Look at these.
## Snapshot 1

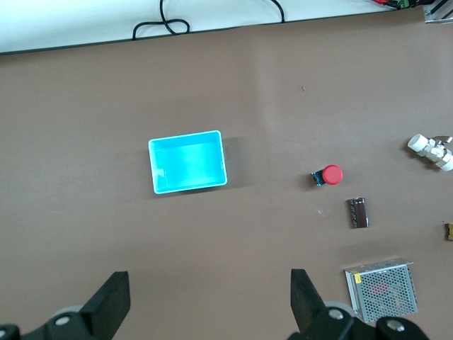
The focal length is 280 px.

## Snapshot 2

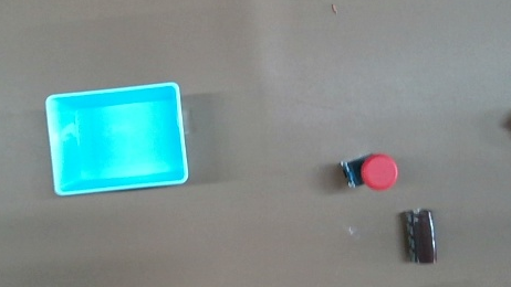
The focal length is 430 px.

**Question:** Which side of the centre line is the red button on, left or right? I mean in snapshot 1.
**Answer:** right

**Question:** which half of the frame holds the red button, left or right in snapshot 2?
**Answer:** right

